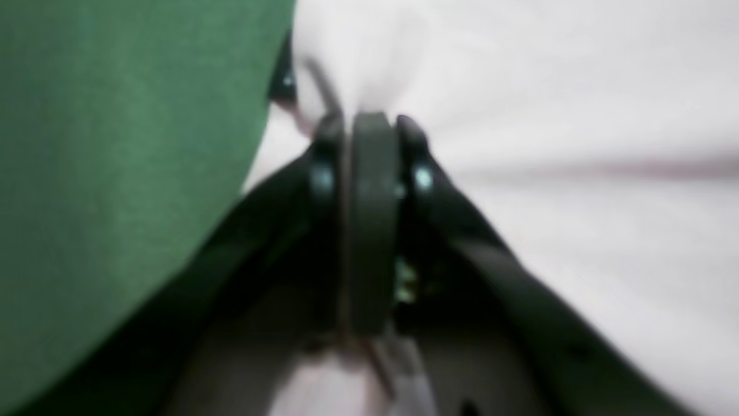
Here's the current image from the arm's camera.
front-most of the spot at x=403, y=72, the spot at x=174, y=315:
the spot at x=174, y=315
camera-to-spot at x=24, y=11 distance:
13.2 centimeters
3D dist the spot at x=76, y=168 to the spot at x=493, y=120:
9.9 centimeters
